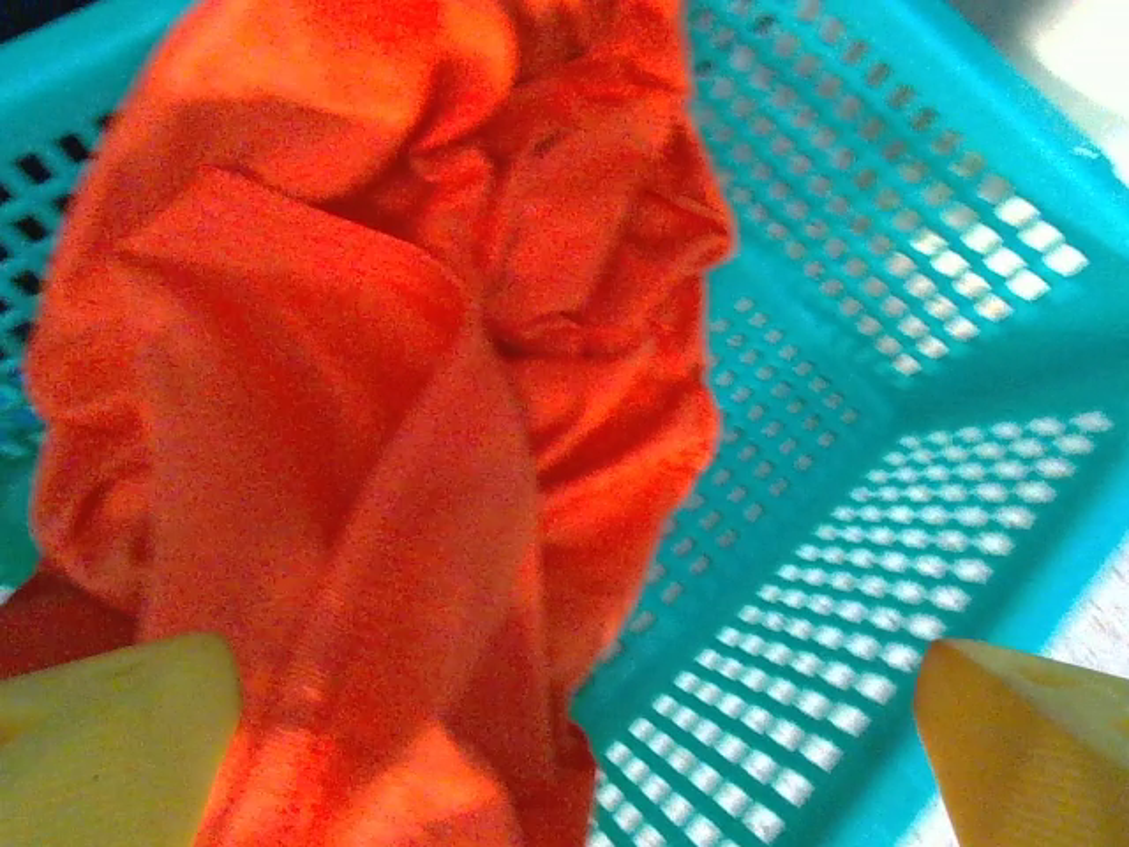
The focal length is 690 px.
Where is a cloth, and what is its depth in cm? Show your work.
Position in the image: (366, 352)
Opposite edges: (31, 395), (711, 442)
Size in the image = sqrt((711 - 31)**2 + (442 - 395)**2) = 682 px
Physical size ~ 21.0 cm
Depth = focal length * physical size / size in the image = 690 * 21.0 / 682 = 21.2 cm
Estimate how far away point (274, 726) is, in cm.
13.8
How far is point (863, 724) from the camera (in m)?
0.161
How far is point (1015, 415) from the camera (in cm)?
22.3
